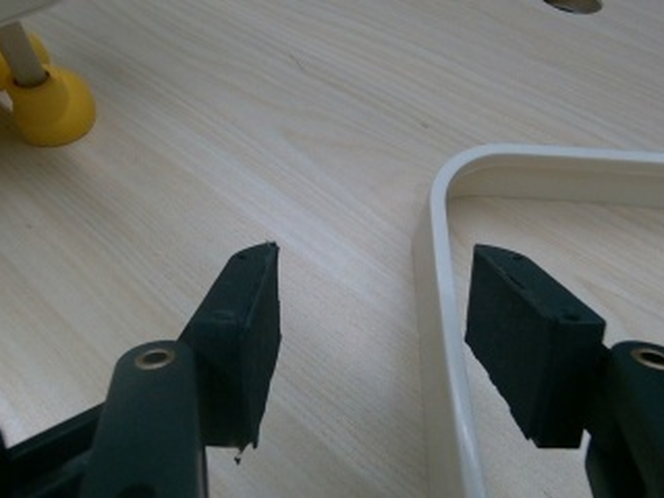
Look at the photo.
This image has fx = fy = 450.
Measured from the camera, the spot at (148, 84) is 25.5 centimetres away.
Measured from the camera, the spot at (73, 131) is 22.1 centimetres away.
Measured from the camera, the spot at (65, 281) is 17.7 centimetres away.
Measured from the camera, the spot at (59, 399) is 15.0 centimetres away.
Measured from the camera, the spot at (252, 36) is 29.0 centimetres away.
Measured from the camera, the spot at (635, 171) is 19.6 centimetres away.
